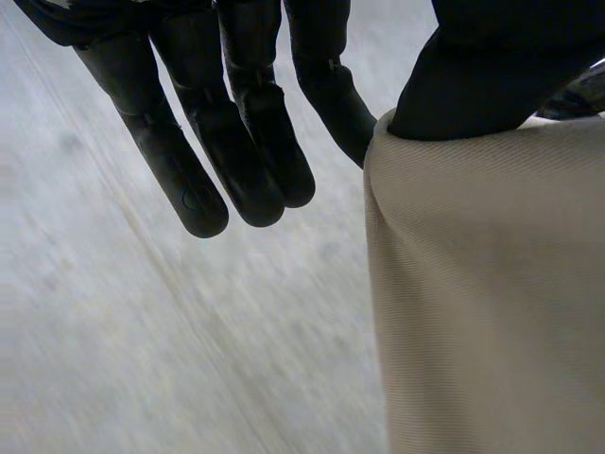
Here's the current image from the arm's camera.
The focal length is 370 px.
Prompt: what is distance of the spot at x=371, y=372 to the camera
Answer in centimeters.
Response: Roughly 70.0 centimeters from the viewpoint.

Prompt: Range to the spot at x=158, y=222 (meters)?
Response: The depth is 0.741 meters.

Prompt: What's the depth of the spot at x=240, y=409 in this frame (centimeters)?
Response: That's 62.3 centimeters.

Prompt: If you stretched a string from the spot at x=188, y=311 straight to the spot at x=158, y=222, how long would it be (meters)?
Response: Approximately 0.193 meters.

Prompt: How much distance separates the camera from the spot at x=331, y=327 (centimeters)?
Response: It's 72.3 centimeters away.

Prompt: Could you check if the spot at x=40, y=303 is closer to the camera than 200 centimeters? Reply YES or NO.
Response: YES

